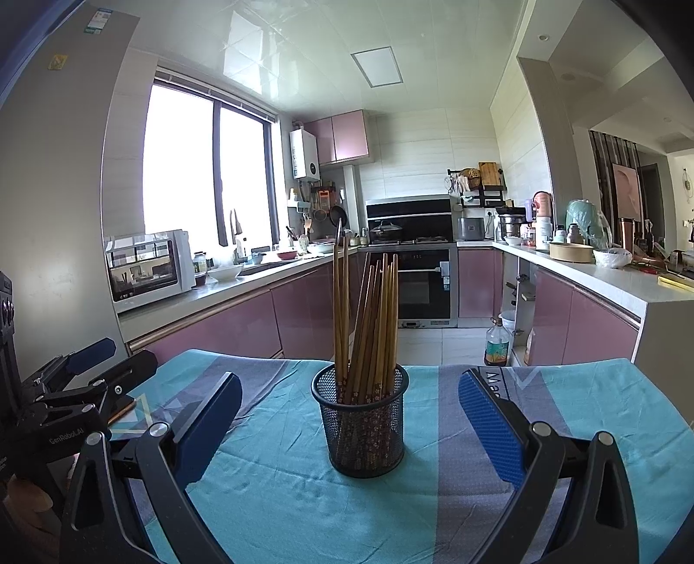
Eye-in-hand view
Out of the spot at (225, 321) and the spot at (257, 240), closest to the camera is the spot at (225, 321).
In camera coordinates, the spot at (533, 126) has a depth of 120 cm.
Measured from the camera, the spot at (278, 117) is 209 cm away.
